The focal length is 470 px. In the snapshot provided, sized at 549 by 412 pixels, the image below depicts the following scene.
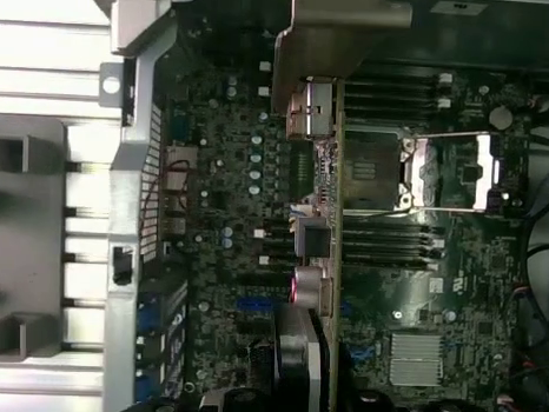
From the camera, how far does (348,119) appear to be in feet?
1.282

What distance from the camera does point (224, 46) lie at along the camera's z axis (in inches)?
14.42

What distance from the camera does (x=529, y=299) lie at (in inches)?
15.12

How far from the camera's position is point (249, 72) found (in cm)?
38.7

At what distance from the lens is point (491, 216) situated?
15.49 inches

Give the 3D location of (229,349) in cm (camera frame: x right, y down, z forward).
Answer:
(-3.9, 12.2, 39.0)

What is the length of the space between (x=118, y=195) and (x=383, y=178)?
230 mm

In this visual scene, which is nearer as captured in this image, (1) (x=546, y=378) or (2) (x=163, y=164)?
(2) (x=163, y=164)

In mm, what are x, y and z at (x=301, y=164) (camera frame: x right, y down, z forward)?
(22, -35, 389)

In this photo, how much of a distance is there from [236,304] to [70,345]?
6.09 inches

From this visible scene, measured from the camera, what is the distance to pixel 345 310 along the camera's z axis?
39.1 cm

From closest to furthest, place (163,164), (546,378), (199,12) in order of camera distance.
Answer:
(199,12), (163,164), (546,378)

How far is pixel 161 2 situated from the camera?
0.791ft

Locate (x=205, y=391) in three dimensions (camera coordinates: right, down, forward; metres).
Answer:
(-0.059, 0.158, 0.389)

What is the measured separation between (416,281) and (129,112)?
10.60 inches

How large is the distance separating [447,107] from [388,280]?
5.92 inches

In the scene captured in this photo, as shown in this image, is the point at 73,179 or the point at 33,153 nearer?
the point at 33,153

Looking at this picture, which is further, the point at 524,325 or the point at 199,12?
the point at 524,325

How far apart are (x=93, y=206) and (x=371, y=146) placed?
0.804 ft

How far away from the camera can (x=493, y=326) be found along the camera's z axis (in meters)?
0.395

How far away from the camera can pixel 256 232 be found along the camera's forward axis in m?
0.370

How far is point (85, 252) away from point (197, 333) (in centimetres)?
12.2

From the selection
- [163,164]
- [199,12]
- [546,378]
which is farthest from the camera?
[546,378]
